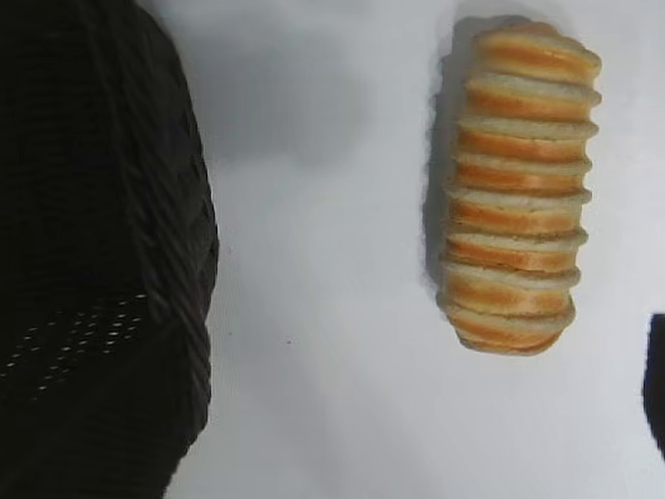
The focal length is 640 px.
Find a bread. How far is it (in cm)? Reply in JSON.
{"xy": [518, 190], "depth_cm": 25.7}
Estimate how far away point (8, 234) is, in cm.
29.6
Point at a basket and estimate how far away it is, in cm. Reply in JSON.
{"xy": [88, 228], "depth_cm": 29.6}
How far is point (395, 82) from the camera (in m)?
0.288
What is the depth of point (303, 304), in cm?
30.6
